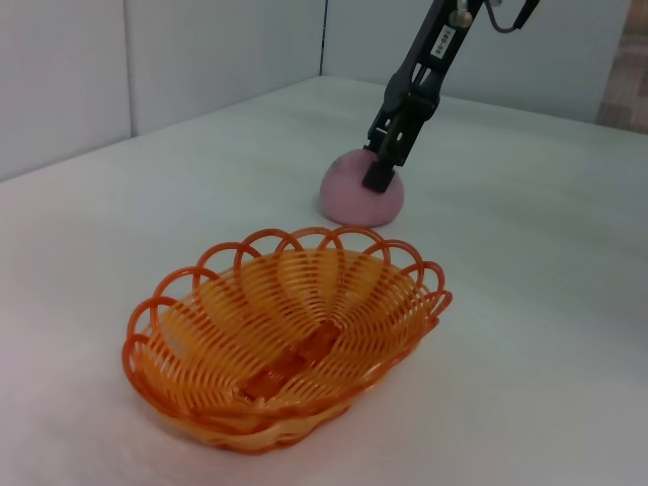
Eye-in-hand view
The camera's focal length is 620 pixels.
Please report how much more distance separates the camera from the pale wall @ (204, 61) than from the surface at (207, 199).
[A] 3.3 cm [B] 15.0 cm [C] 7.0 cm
B

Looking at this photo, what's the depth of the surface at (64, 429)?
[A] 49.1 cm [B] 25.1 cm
B

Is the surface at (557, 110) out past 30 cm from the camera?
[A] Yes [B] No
A

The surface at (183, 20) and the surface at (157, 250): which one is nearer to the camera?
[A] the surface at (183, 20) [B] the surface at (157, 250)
B

